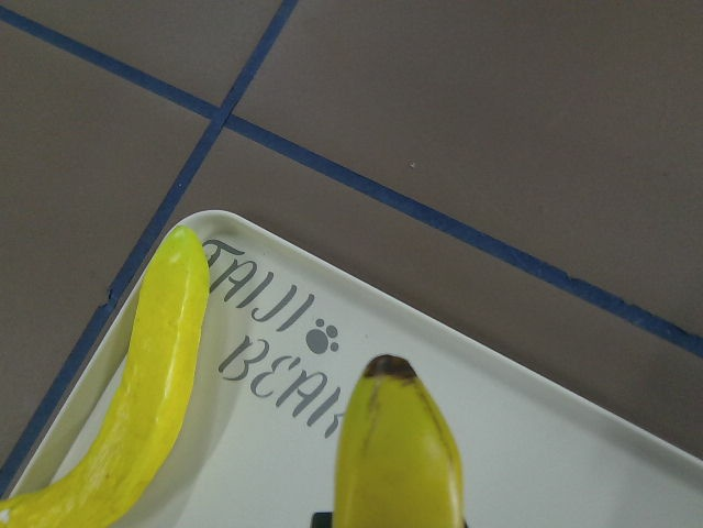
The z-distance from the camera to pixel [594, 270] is 284 mm.
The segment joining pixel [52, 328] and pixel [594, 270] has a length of 326 mm.
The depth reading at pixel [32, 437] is 303 mm.
